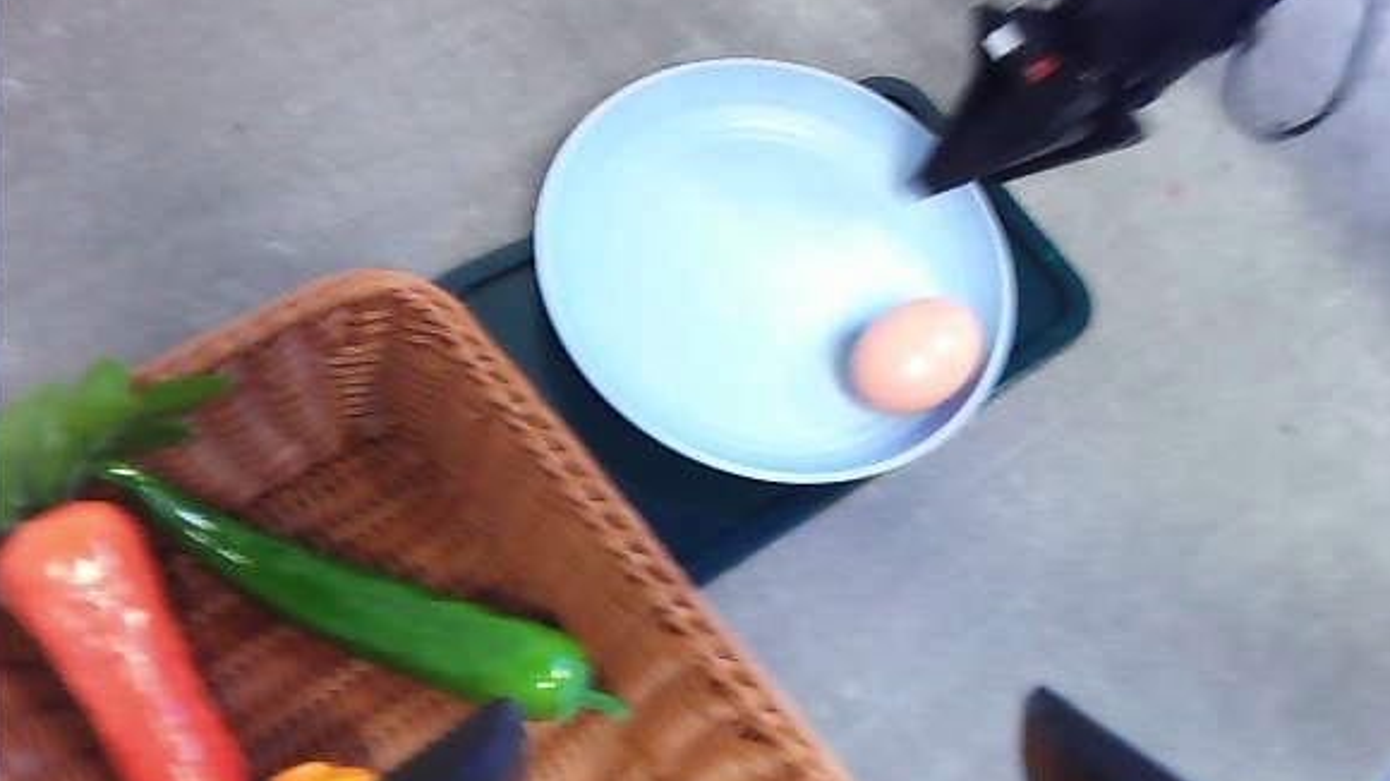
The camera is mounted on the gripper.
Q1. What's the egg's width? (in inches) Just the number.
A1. 2.4

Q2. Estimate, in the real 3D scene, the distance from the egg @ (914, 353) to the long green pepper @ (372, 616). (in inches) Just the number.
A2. 9.0

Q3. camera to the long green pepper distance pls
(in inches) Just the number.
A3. 14.1

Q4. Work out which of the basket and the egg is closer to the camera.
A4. basket

